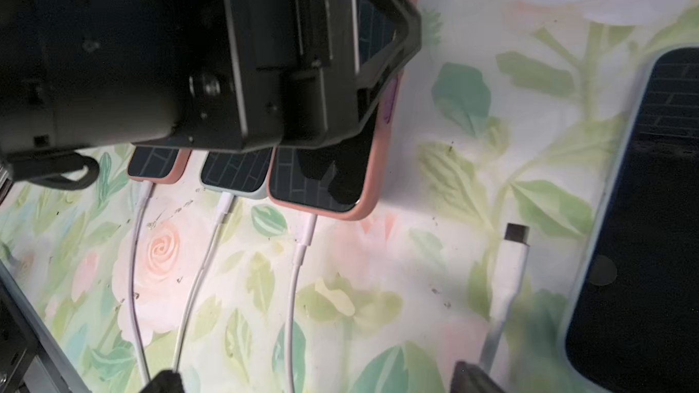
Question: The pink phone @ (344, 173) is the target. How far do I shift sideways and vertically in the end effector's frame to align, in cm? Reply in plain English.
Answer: To line the gripper up with the pink phone @ (344, 173) in its own frame, it should move 1.6 centimetres right and 2.0 centimetres up.

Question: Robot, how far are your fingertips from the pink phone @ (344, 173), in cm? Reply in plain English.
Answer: The Euclidean distance from the gripper fingertips to the pink phone @ (344, 173) is 8.6 centimetres.

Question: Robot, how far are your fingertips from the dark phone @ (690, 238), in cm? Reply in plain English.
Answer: The Euclidean distance from the gripper fingertips to the dark phone @ (690, 238) is 15.8 centimetres.

